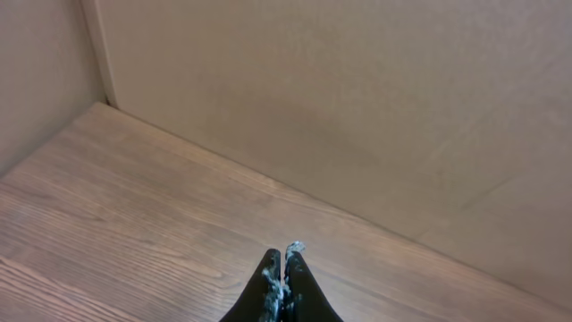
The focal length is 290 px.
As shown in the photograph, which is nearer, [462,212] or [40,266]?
[40,266]

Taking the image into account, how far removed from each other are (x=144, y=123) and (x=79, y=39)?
0.218 m

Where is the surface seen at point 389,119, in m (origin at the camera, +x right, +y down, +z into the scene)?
(0.178, -0.073, 0.505)

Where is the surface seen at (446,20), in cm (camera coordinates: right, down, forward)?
(20.6, -18.2, 37.1)

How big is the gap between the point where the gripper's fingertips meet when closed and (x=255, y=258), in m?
0.540

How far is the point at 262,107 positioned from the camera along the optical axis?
58.0 centimetres

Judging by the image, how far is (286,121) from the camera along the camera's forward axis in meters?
0.585

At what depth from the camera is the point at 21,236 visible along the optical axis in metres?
0.518

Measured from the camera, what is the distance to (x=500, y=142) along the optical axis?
0.468m

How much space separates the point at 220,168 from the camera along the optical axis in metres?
0.712

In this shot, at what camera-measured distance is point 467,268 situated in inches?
28.50

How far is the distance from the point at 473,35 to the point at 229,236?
21.49 inches

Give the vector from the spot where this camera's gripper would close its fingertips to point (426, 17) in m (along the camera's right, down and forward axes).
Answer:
(0.183, -0.221, 0.280)

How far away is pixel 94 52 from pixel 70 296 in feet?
1.595

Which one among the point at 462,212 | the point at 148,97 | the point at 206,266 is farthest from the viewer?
the point at 148,97

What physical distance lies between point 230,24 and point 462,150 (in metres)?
0.450

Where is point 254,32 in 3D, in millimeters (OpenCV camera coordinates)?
(-53, -209, 471)

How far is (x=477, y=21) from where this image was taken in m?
0.361

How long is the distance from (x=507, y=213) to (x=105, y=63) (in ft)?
2.960

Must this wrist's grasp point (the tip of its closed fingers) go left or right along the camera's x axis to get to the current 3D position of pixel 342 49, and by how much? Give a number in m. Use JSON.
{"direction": "right", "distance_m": 0.086}

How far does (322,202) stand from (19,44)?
682 mm

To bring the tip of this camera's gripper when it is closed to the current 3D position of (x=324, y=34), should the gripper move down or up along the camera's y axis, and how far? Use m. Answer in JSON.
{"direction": "up", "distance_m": 0.225}

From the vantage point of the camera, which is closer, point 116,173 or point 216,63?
point 216,63

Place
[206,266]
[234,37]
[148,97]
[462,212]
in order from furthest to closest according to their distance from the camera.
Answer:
[148,97] > [462,212] > [206,266] > [234,37]

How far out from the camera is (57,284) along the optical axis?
19.33 inches

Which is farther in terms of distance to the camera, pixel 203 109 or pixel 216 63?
pixel 203 109

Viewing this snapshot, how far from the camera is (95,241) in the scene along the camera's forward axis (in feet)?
1.789
